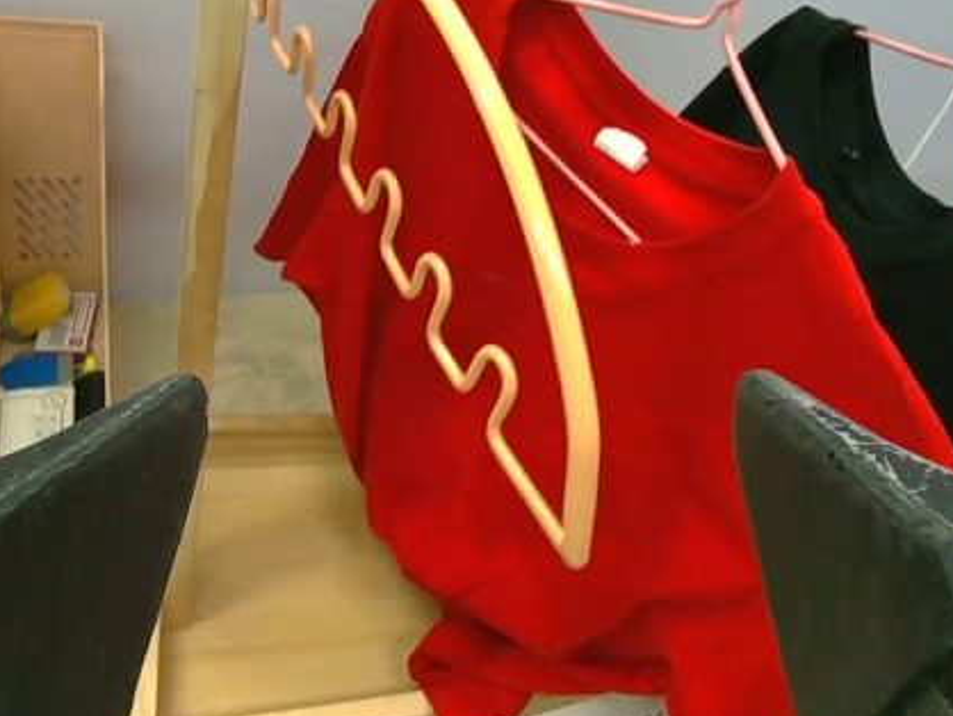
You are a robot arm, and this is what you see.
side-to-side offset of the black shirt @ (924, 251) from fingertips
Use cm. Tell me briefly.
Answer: 20.8 cm right or so.
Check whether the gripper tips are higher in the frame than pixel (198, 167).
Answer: No.
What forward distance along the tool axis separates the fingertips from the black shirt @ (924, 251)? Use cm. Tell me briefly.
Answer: It's 20.4 cm.
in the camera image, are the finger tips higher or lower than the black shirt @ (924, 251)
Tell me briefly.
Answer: The finger tips are lower in the camera image.
